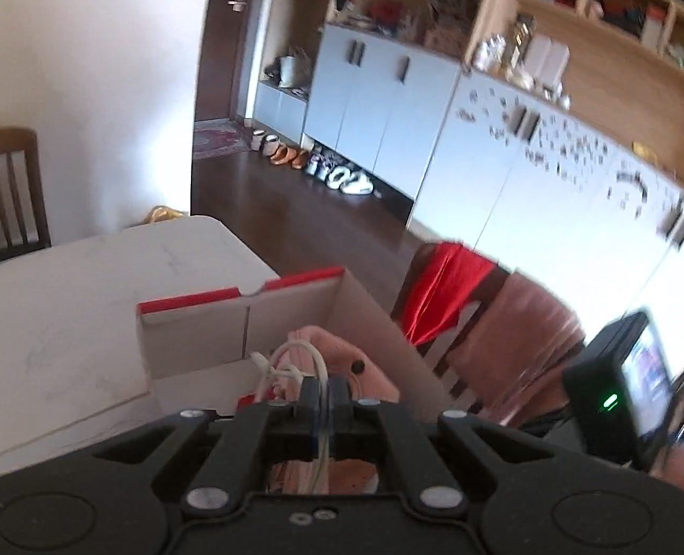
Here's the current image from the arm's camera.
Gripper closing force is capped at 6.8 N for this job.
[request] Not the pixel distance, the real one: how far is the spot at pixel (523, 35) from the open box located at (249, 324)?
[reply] around 6.2 feet
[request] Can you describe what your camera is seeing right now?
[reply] I see a room with an open box holding a pinkish item by a pale table, a chair with cloths draped over it, and white cabinets with shoes along the floor in the background.
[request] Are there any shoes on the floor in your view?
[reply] Yes, there is a row of shoes on the floor by the cabinets.
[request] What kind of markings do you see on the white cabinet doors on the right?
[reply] They have small dark marks scattered across their upper part.
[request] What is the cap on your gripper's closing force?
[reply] 6.8 N
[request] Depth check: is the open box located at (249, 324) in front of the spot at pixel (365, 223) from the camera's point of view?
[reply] yes
